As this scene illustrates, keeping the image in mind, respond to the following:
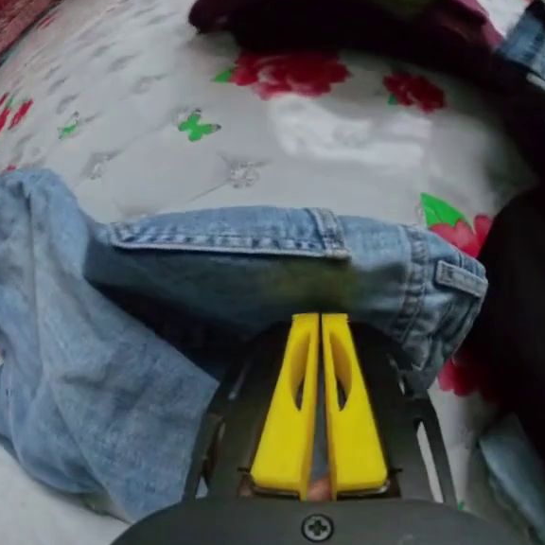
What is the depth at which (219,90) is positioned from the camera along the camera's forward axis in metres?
0.269

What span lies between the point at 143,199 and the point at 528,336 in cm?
35.2

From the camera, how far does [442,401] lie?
18.3cm

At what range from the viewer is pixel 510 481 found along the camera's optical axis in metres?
0.114

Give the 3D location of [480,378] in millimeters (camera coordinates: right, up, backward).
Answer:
(189, -90, -181)

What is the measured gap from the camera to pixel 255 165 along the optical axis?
241 mm

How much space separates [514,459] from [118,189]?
1.478 feet

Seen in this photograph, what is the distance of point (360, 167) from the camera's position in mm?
232

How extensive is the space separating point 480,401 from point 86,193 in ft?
1.516

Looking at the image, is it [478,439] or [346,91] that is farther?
[346,91]

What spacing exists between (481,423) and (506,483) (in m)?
0.065

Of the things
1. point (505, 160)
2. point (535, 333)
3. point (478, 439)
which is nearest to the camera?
point (535, 333)

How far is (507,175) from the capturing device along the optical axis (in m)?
0.220

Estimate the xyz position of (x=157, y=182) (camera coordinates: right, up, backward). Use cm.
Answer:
(-11.4, 9.2, -25.1)

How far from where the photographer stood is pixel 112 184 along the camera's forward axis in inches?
10.21

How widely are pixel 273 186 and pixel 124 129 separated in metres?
0.207

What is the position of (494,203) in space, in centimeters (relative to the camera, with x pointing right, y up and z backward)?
(22.5, 8.4, -21.5)

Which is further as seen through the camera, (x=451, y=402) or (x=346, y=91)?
(x=346, y=91)

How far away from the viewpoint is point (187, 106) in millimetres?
269

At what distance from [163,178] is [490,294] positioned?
0.312m

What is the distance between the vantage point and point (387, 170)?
23.0 centimetres

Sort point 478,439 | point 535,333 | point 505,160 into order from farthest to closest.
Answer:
point 505,160 > point 478,439 > point 535,333

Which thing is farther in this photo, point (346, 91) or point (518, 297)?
point (346, 91)
